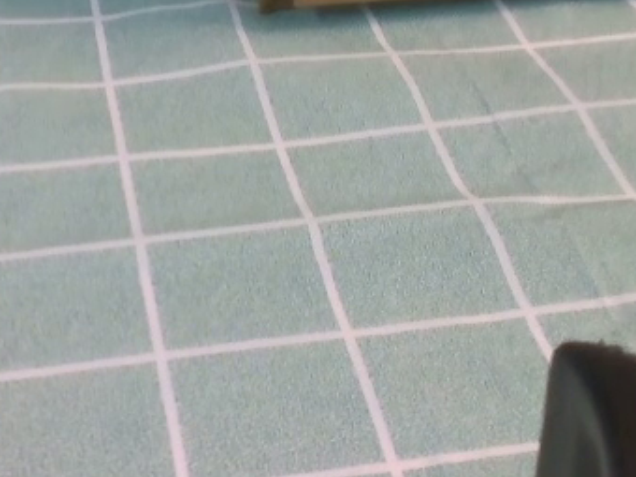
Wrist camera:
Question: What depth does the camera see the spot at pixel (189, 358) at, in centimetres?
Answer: 27.8 cm

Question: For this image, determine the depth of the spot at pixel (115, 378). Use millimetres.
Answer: 271 mm

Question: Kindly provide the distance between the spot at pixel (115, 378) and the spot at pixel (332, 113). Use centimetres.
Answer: 12.2 cm

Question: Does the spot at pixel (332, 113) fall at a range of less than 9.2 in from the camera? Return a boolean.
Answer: false

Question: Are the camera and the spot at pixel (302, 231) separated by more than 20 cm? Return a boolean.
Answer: true

